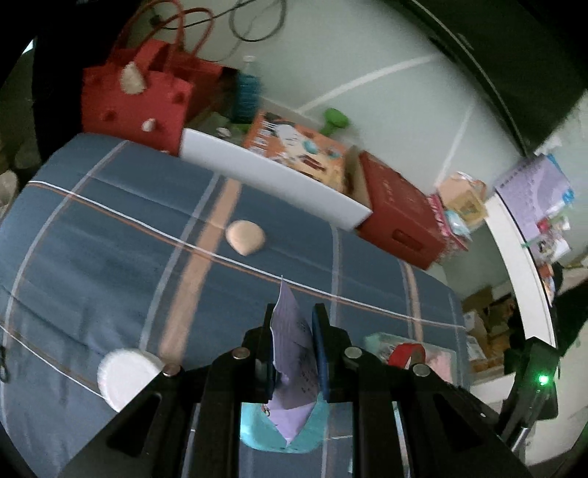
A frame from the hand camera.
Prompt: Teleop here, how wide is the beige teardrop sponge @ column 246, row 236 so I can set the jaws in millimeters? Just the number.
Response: 54

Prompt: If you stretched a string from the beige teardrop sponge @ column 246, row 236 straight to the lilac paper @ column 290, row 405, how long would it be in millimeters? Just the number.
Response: 249

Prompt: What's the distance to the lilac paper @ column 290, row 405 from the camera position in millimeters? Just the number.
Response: 82

